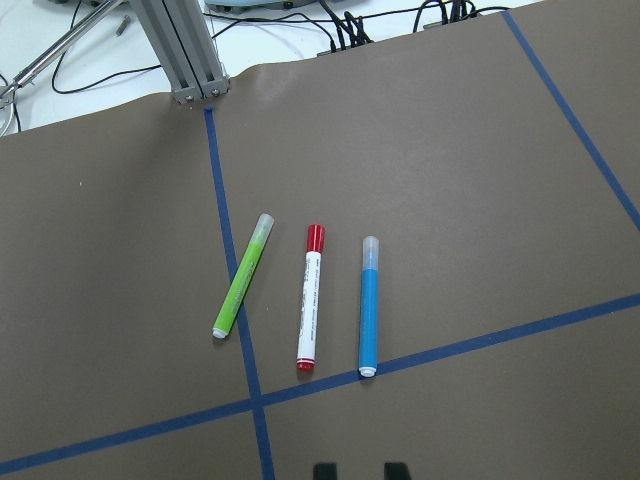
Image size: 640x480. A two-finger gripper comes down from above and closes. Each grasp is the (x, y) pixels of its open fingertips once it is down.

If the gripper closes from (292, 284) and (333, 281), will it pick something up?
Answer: Yes

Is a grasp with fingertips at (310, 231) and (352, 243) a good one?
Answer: No

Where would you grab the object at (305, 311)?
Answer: [[293, 294], [329, 295]]

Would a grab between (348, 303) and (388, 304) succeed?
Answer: Yes

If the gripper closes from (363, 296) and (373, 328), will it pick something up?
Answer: No

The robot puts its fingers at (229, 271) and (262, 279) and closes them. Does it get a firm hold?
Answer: Yes

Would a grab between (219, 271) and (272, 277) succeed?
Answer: Yes

